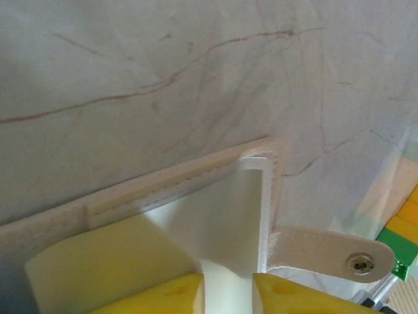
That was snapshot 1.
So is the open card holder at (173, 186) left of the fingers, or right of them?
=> left
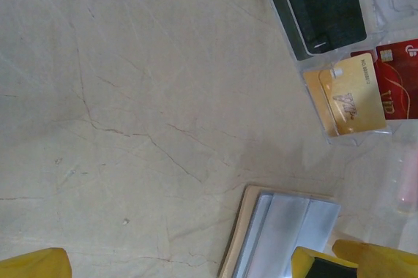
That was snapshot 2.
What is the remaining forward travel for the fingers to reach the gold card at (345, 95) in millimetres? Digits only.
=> 189
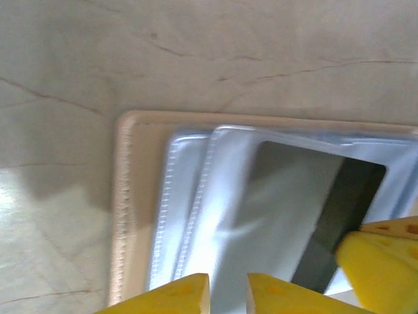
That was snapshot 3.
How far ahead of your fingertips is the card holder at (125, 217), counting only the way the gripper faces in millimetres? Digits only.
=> 23
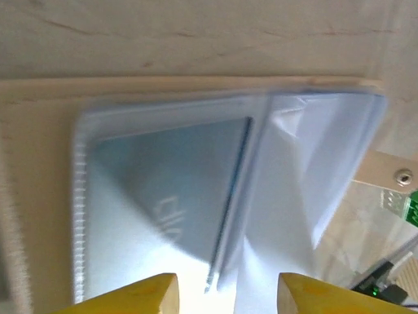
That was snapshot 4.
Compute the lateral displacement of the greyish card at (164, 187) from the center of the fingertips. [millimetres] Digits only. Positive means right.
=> -20
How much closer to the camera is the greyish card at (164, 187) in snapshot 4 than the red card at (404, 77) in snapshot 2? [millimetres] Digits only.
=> 145
